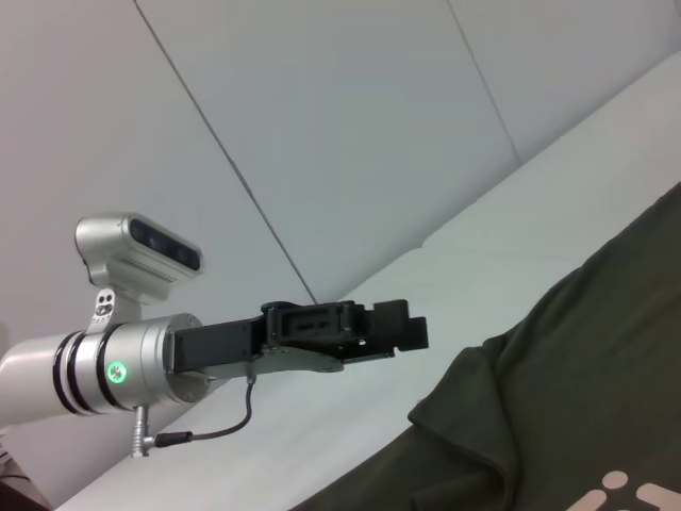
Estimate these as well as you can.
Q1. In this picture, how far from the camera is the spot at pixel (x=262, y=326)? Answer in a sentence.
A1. The spot at pixel (x=262, y=326) sits about 388 millimetres away.

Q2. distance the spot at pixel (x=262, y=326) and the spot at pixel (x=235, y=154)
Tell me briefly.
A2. 457 millimetres or so.

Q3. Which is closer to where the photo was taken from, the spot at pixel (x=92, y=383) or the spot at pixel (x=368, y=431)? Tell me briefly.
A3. the spot at pixel (x=92, y=383)

